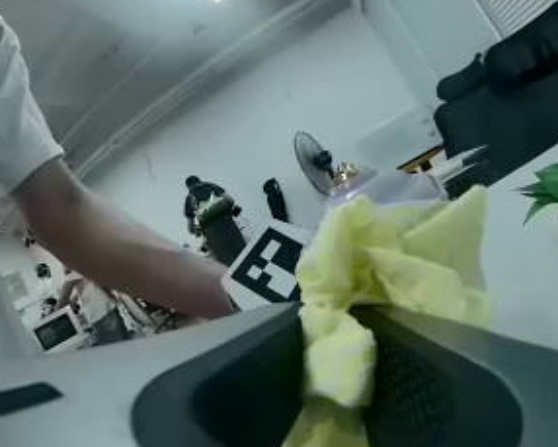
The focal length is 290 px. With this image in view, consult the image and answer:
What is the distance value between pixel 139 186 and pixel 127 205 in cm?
41.1

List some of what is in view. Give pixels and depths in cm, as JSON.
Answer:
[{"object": "yellow cloth", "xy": [381, 266], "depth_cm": 10.5}]

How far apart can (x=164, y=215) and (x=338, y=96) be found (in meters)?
2.953

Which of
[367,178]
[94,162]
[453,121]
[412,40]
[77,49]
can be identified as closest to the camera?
[367,178]

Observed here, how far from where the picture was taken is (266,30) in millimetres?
3057

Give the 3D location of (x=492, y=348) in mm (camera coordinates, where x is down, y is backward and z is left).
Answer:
(35, -64, -53)

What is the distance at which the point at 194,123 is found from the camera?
3.824 metres

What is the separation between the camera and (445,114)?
4.390 feet

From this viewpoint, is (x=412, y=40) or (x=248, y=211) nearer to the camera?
(x=412, y=40)

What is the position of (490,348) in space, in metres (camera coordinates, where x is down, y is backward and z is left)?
(0.035, -0.064, -0.052)

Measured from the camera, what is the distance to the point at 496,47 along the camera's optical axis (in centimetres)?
68.6

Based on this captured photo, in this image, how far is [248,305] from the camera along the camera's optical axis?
0.687 ft

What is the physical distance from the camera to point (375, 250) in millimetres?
106

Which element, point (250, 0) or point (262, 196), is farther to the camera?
point (262, 196)

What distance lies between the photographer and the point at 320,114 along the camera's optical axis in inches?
129.89

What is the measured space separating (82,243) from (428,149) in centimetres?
158.4

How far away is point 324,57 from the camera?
311.7cm

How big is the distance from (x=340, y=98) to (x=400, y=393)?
351.3cm
